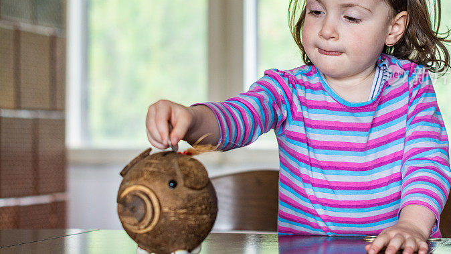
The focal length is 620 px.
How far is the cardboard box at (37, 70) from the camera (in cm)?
241.6
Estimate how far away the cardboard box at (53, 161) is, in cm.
252.1
